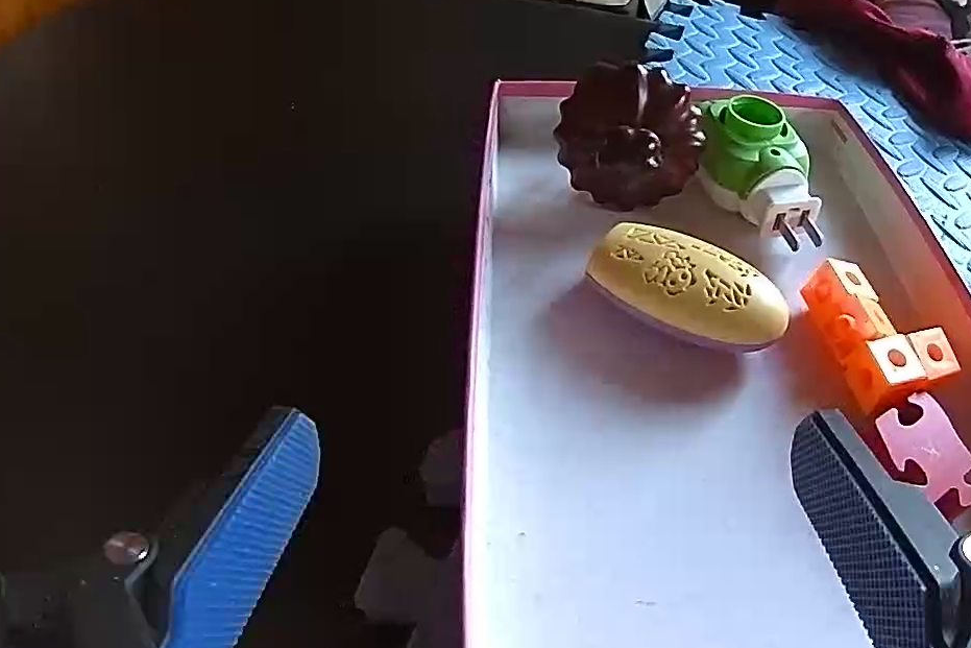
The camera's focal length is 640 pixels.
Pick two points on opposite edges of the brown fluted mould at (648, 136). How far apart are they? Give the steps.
Physical size ≈ 6.4 cm
Opposite edges: (553, 136), (703, 136)
Apparent size = 703 - 553 = 150 px
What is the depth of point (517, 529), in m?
0.173
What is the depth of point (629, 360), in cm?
22.2
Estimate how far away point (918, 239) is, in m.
0.248
